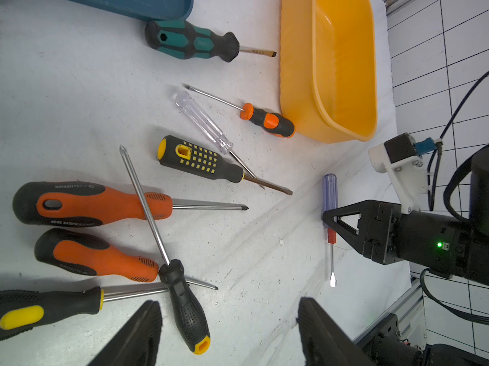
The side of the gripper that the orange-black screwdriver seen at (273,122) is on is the right.
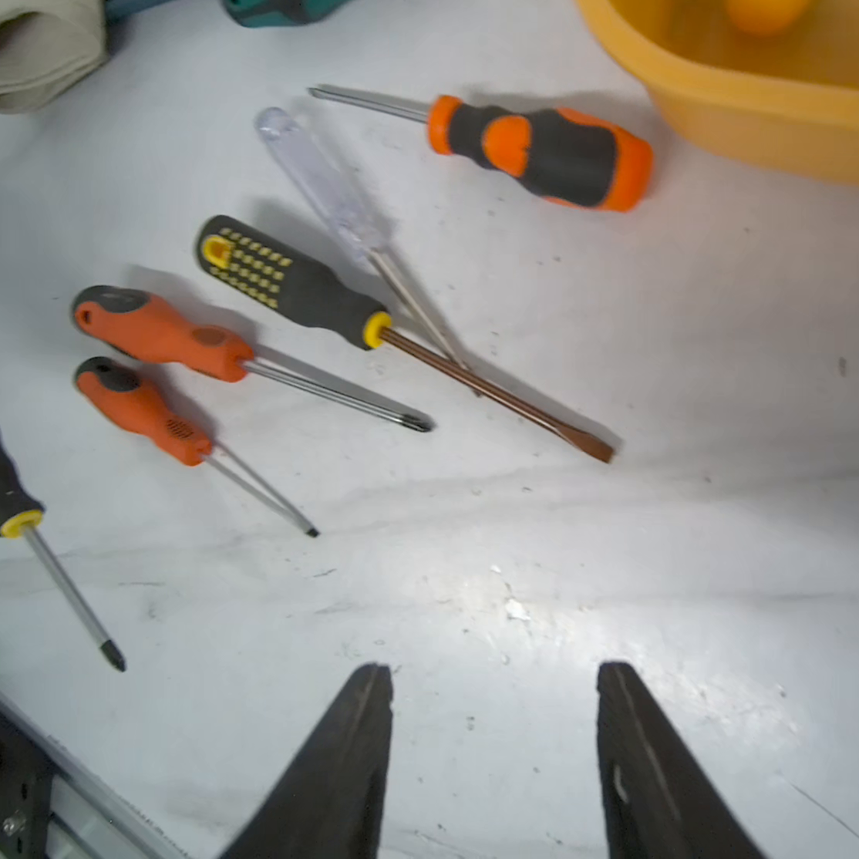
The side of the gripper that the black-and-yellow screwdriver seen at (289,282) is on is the left.
